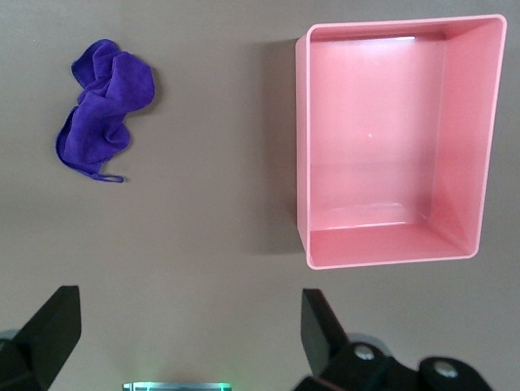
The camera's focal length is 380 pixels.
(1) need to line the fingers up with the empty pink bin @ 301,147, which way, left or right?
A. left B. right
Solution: B.
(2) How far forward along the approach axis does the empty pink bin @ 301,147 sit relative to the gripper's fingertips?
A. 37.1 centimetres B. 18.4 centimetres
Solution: A.
